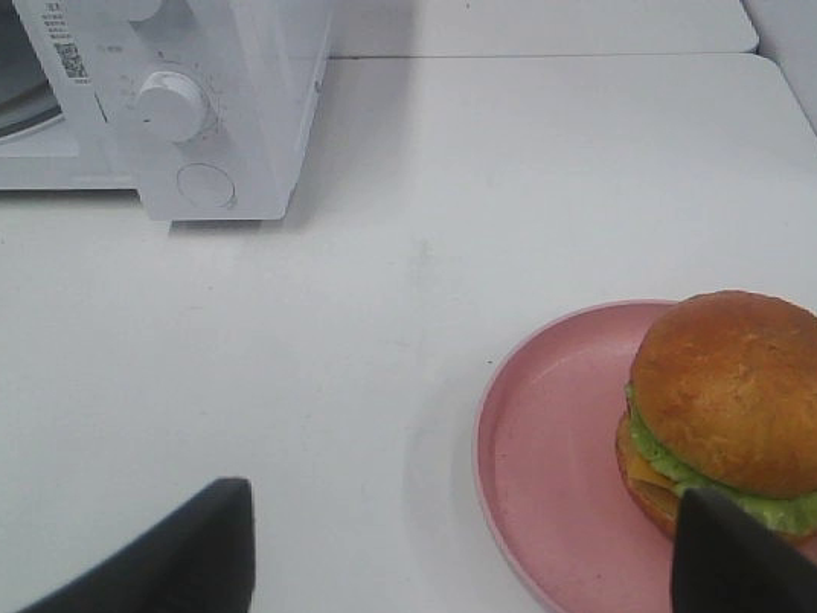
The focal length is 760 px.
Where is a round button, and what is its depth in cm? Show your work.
Pixel: (171, 99)
Edges: (157, 136), (187, 76)
Apparent size = sqrt((187 - 157)**2 + (136 - 76)**2) = 67 px
True size ~ 4.0 cm
Depth = focal length * true size / apparent size = 760 * 4.0 / 67 = 45.4 cm
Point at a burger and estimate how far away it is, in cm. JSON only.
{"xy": [747, 395], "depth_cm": 32.0}
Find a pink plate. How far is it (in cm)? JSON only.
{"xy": [567, 525], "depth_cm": 37.6}
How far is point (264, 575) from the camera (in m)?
0.369
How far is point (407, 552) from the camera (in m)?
0.375
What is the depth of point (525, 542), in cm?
37.1
